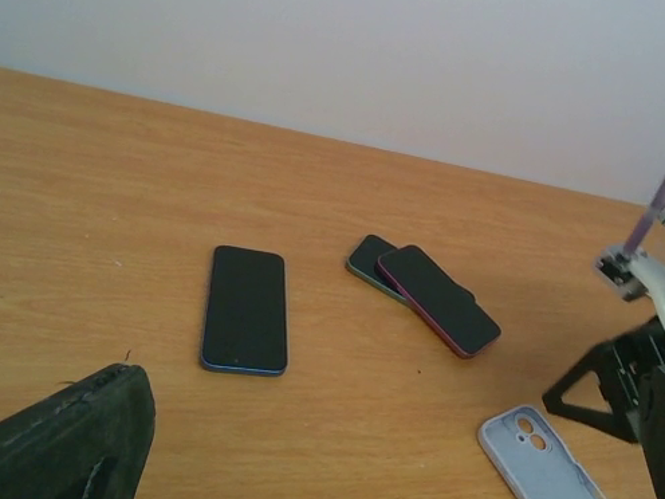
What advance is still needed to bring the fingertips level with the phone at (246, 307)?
Approx. 312 mm.

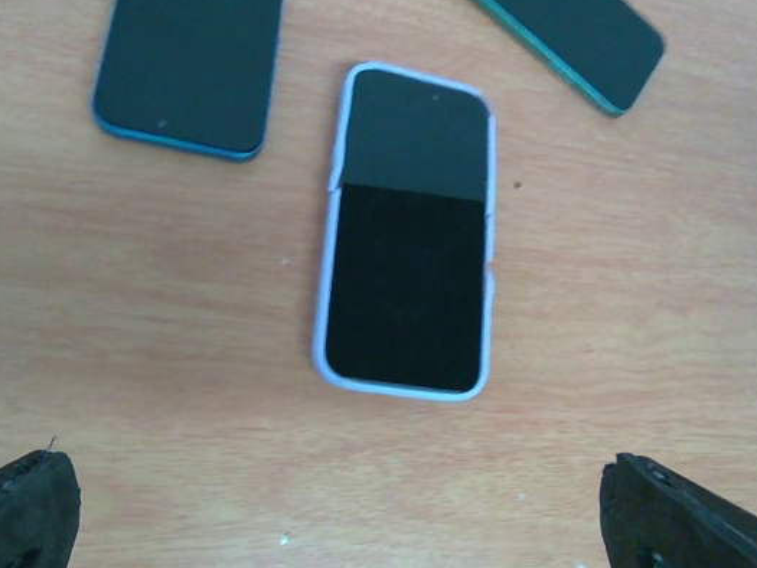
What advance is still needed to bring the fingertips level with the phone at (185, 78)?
Approx. 183 mm.

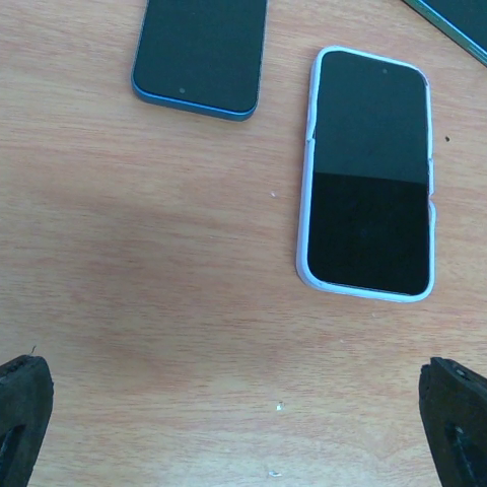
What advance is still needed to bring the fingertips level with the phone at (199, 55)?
Approx. 180 mm.

